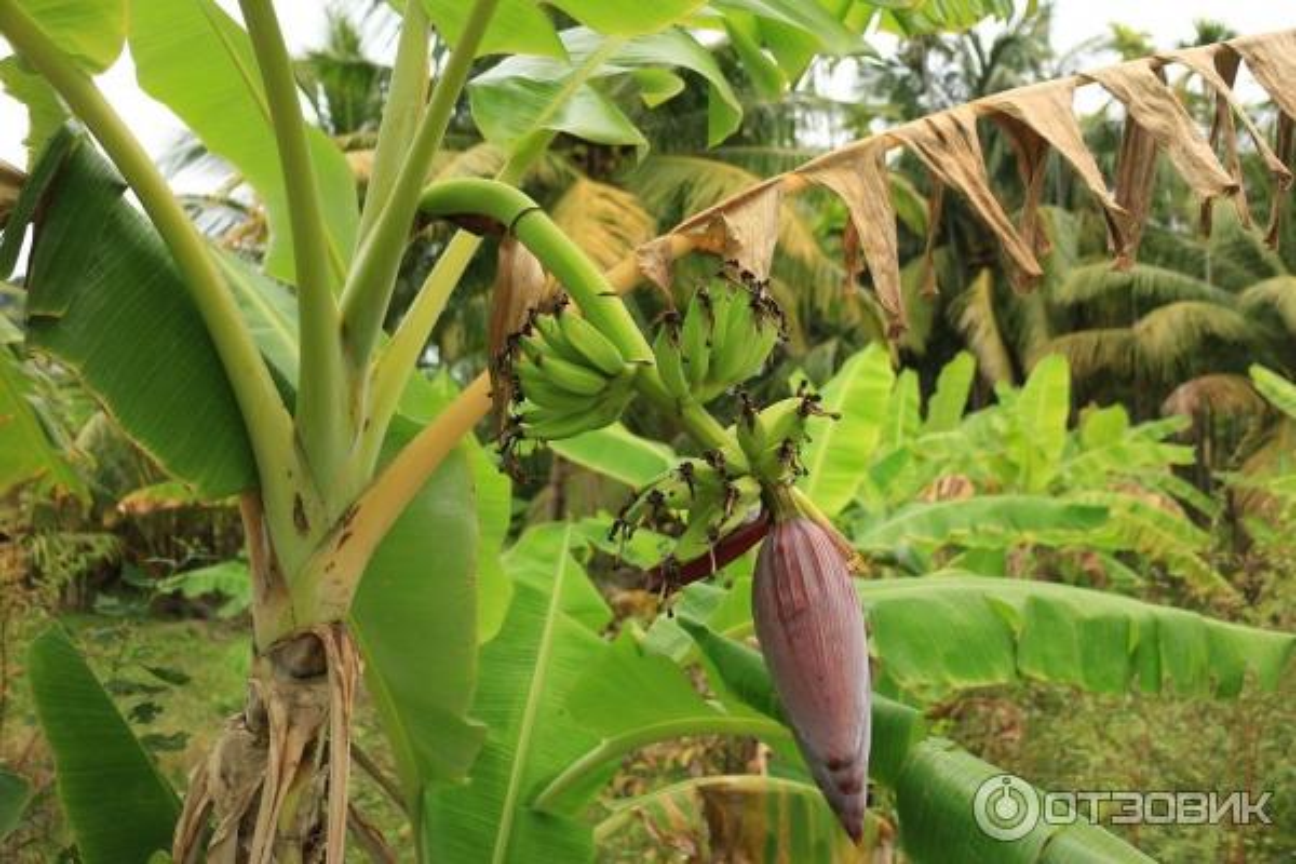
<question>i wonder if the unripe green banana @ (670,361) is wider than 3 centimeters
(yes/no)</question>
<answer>no</answer>
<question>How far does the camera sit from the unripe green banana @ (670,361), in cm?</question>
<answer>Looks like 155.6 centimeters.</answer>
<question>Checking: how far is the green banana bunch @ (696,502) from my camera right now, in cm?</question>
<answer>158.3 centimeters or so.</answer>
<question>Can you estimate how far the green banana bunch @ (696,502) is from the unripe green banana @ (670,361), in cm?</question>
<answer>11.8 centimeters or so.</answer>
